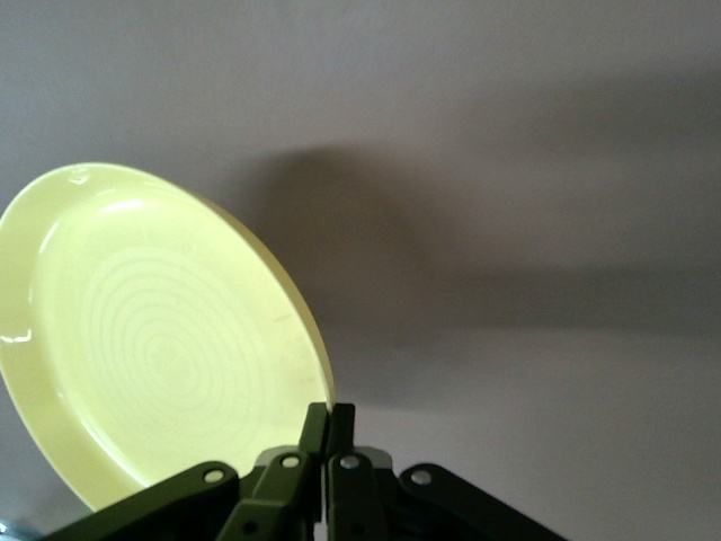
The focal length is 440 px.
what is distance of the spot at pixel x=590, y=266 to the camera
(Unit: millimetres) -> It's about 230 mm away.
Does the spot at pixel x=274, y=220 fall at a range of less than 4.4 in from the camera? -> no
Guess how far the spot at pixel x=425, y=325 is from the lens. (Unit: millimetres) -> Roughly 278 mm.
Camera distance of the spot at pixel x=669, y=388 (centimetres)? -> Approximately 24.6 cm.
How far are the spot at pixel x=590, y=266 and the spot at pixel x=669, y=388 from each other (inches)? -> Best guess: 3.5 in.
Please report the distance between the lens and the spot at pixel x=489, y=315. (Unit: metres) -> Looks like 0.261 m.
